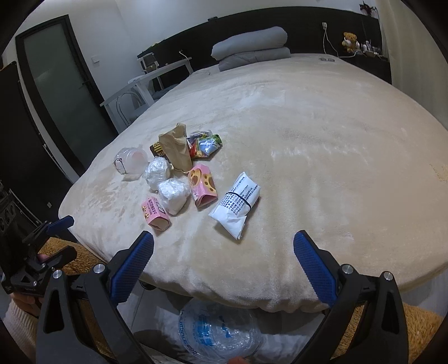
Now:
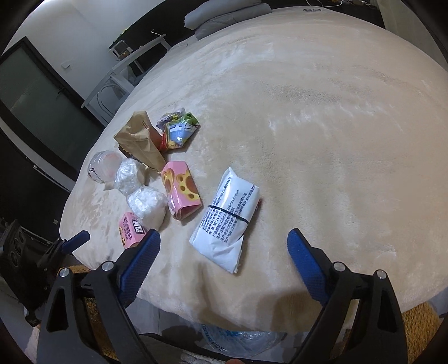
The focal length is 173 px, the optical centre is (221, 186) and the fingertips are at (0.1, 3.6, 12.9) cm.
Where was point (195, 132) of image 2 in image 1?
[218, 149]
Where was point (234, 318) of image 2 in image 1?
[231, 280]
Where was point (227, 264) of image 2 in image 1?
[234, 230]
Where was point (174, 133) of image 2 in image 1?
[203, 146]
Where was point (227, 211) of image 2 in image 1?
[239, 196]
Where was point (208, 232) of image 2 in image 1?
[225, 206]
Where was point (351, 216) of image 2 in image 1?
[319, 212]
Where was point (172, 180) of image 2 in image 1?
[199, 176]
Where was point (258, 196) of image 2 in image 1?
[258, 193]
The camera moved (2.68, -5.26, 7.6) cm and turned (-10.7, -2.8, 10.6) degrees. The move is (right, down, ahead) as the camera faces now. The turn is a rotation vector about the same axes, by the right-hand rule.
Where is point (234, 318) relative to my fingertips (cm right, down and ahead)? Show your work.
Same point in image 1: (231, 280)
Lens distortion: too large to triangulate
Depth ~ 12.8 cm
Right of the camera ~ 1.2 cm
Down from the camera ~ 12.6 cm
Offset = (right, down, depth) - fingertips = (1.2, 12.6, 12.8) - (0.1, 3.6, 12.9) = (1.1, 9.0, -0.1) cm
Would the fingertips close on that exact spot? no
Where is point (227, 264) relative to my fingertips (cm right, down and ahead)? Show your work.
Same point in image 1: (234, 230)
Lens distortion: small
Without the rotation = (234, 230) rotated by (10.7, 2.8, -10.6) degrees = (247, 193)
Disparity in y = 193 - 264 = -71 px
Pixels from centre = 193 - 186 = 7 px
Depth = (focal length * move down - pixels from centre * move ahead) / disparity = (173 * (-5.26) - 7 * 7.6) / (-71) = (-909.98 - 53.2) / (-71) = -963.18 / (-71) = 13.6 cm
Right of the camera ~ 0.5 cm
Down from the camera ~ 6.7 cm
Offset = (right, down, depth) - fingertips = (0.5, 6.7, 13.6) - (0.1, 3.6, 12.9) = (0.4, 3.1, 0.7) cm
Would the fingertips close on that exact spot? no
